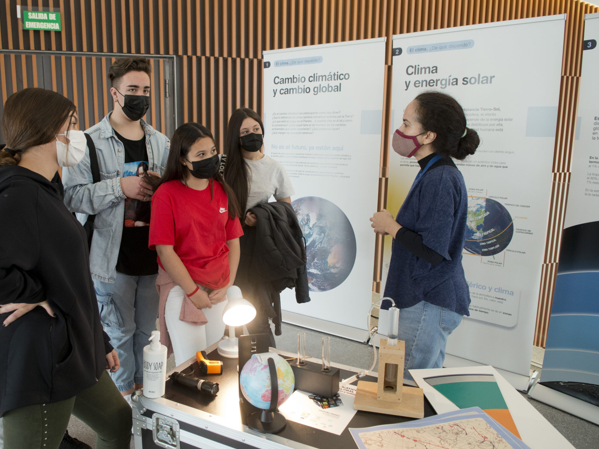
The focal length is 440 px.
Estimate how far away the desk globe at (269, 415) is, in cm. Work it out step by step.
Edge pixels: (272, 357), (249, 427)
Real span: about 23.1 cm
Apparent span = sqrt((272 - 249)^2 + (427 - 357)^2) = 74 px
Distance = focal length * real span / apparent span = 440 * 23.1 / 74 = 137.4 cm
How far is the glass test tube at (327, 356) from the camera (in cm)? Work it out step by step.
Edge pixels: (326, 336), (326, 371)
Real span: about 12.8 cm
Apparent span = 371 - 336 = 35 px
Distance = focal length * real span / apparent span = 440 * 12.8 / 35 = 160.9 cm
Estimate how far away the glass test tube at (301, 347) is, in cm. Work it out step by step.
Edge pixels: (302, 332), (301, 365)
Real span: about 12.5 cm
Apparent span = sqrt((302 - 301)^2 + (365 - 332)^2) = 33 px
Distance = focal length * real span / apparent span = 440 * 12.5 / 33 = 166.7 cm
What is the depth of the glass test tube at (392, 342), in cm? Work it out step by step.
Edge pixels: (394, 305), (390, 383)
Real span: about 26.9 cm
Apparent span = sqrt((394 - 390)^2 + (383 - 305)^2) = 78 px
Distance = focal length * real span / apparent span = 440 * 26.9 / 78 = 151.7 cm
